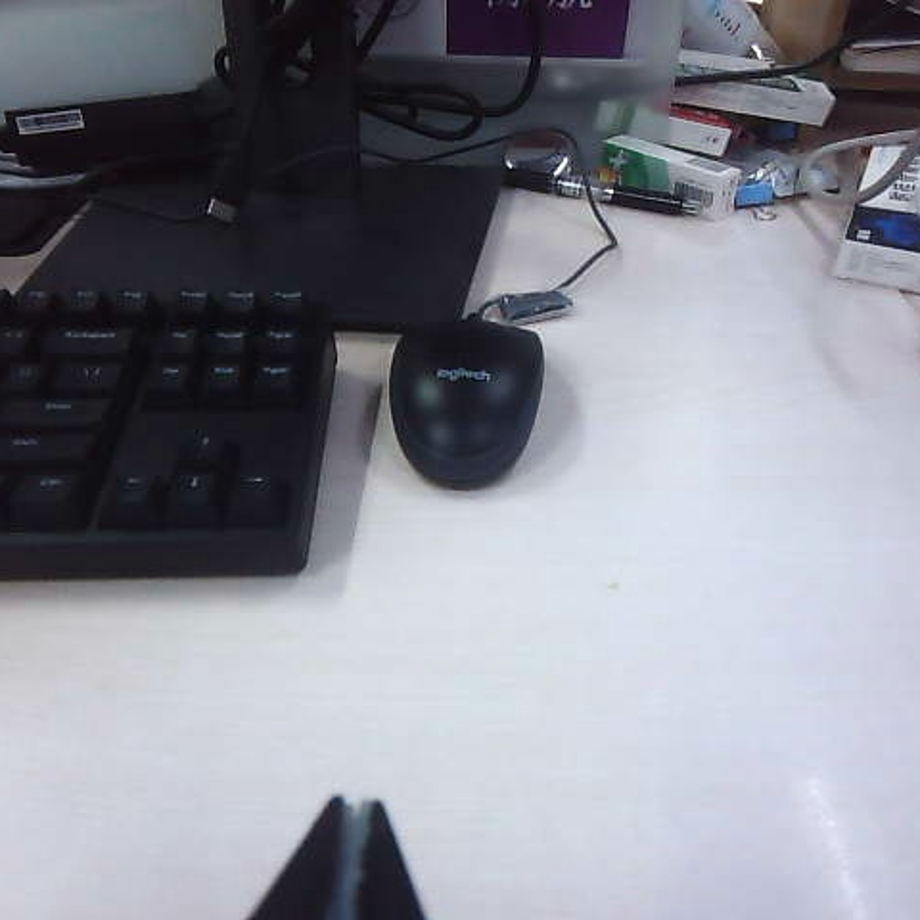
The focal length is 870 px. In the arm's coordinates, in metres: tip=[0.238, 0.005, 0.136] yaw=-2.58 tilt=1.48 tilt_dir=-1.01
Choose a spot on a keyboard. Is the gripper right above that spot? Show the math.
Keyboard: at (48, 432)
Going straight down, the gripper lands: below the picture
Error right in the picture ≈ -0.130 m
Error up in the picture ≈ 0.197 m
Picture right, in the arm's axes = (cos(yaw), sin(yaw)) = (cos(-2.58), sin(-2.58)) = (-0.846, -0.533)
Picture up, in the arm's axes = (-sin(yaw), cos(yaw)) = (0.533, -0.846)
Move = error right * picture right + error up * picture up = -0.130 * (-0.846, -0.533) + 0.197 * (0.533, -0.846) = (0.215, -0.097) m
Target = tip + move = (0.238, 0.005) + (0.215, -0.097) = (0.453, -0.092) m
Length of the move = sqrt(0.215^2 + (-0.097)^2) = 0.236 m
Lined up (within 0.02 m)? 0.236 >= 0.02, so no
